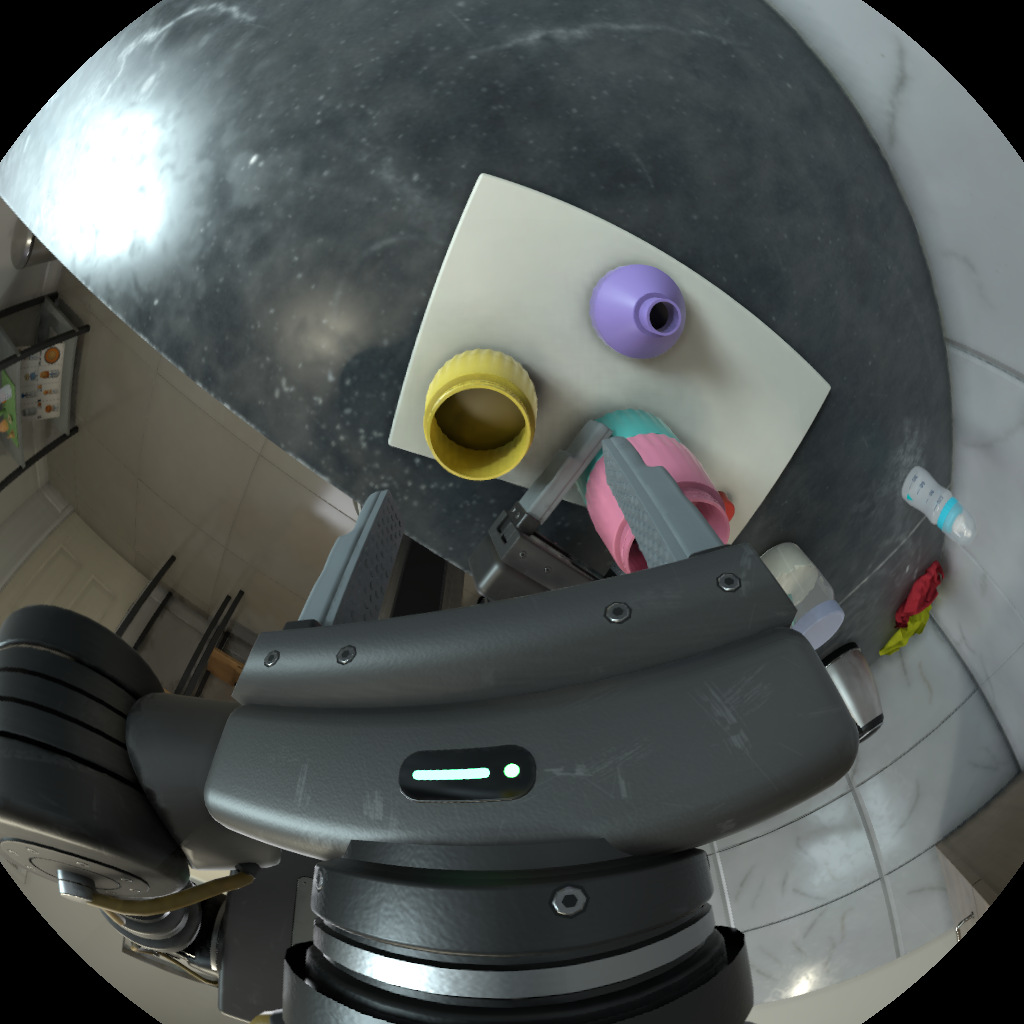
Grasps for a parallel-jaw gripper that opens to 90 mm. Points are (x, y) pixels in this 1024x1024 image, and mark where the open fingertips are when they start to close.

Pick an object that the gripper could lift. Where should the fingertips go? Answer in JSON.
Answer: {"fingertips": [[410, 405], [549, 420]]}

